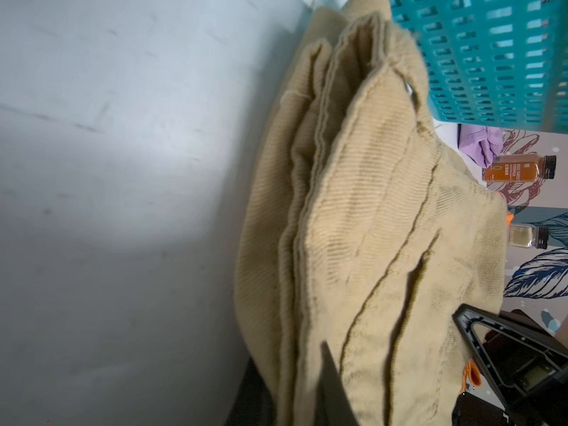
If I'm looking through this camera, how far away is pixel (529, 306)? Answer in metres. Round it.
0.56 metres
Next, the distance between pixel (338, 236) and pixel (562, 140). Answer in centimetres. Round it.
79 centimetres
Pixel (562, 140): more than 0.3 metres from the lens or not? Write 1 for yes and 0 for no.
1
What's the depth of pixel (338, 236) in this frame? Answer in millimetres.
83 millimetres
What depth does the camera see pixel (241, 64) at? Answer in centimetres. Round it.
8 centimetres
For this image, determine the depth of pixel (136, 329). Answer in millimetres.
66 millimetres
